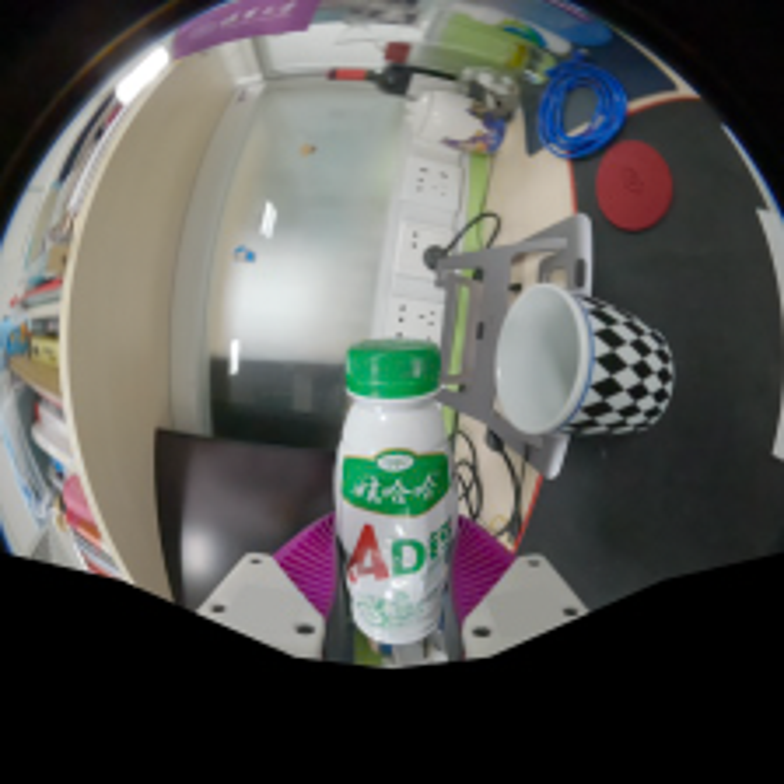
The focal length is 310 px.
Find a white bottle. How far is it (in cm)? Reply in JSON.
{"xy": [397, 502], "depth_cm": 9.7}
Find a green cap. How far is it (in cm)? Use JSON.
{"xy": [372, 369], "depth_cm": 9.5}
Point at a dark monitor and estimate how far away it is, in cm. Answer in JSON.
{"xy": [218, 502], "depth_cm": 36.8}
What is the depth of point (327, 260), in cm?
42.5
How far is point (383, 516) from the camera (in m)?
0.097
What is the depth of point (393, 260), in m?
0.402
